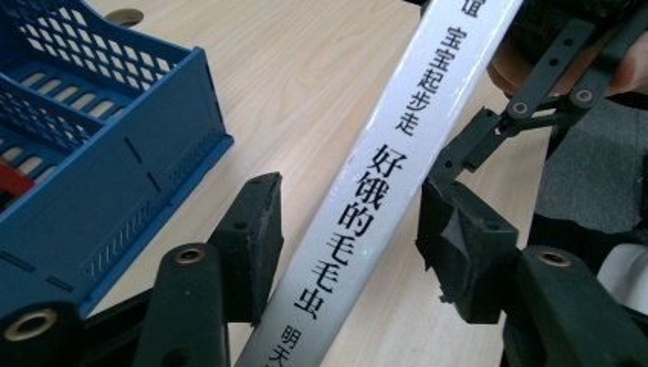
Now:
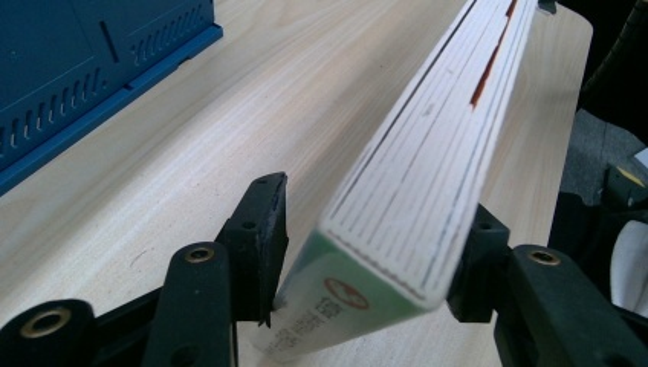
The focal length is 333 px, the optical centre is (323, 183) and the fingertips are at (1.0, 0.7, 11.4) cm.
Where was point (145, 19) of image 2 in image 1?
[176, 156]
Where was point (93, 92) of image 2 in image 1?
[147, 217]
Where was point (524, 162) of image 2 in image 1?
[501, 200]
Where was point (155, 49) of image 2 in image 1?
[185, 171]
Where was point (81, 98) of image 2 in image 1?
[139, 224]
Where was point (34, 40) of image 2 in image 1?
[109, 202]
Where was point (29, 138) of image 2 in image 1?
[110, 261]
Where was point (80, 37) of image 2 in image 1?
[135, 188]
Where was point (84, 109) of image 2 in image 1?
[141, 230]
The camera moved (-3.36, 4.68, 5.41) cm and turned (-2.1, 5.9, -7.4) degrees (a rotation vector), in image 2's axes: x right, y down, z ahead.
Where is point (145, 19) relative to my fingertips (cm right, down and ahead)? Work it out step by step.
In image 1: (176, 156)
Lens distortion: small
Without the rotation = (176, 156) rotated by (2.1, -5.9, 7.4) degrees = (138, 120)
Shift in y = 120 - 19 = 101 px
Pixels from centre = 120 - 183 = -63 px
Depth = (focal length * move down - pixels from centre * move ahead) / shift = (333 * 4.68 - (-63) * 5.41) / 101 = (1558.44 - (-340.83)) / 101 = 1899.27 / 101 = 18.8 cm
Right of the camera = (x - centre x) * depth / focal length = (145 - 323) * 18.8 / 333 = -10.0 cm
Down from the camera = (y - centre y) * depth / focal length = (19 - 183) * 18.8 / 333 = -9.3 cm
From the fingertips = (right, down, depth) - fingertips = (-10.0, -9.3, 18.8) - (1.0, 0.7, 11.4) = (-11.0, -10.0, 7.4) cm
Between the fingers? no
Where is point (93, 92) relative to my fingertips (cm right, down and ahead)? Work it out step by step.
In image 1: (147, 217)
Lens distortion: small
Without the rotation = (147, 217) rotated by (2.1, -5.9, 7.4) degrees = (99, 180)
Shift in y = 180 - 92 = 88 px
Pixels from centre = 180 - 183 = -3 px
Depth = (focal length * move down - pixels from centre * move ahead) / shift = (333 * 4.68 - (-3) * 5.41) / 88 = (1558.44 - (-16.23)) / 88 = 1574.67 / 88 = 17.9 cm
Right of the camera = (x - centre x) * depth / focal length = (93 - 323) * 17.9 / 333 = -12.4 cm
Down from the camera = (y - centre y) * depth / focal length = (92 - 183) * 17.9 / 333 = -4.9 cm
From the fingertips = (right, down, depth) - fingertips = (-12.4, -4.9, 17.9) - (1.0, 0.7, 11.4) = (-13.4, -5.6, 6.5) cm
Between the fingers? no
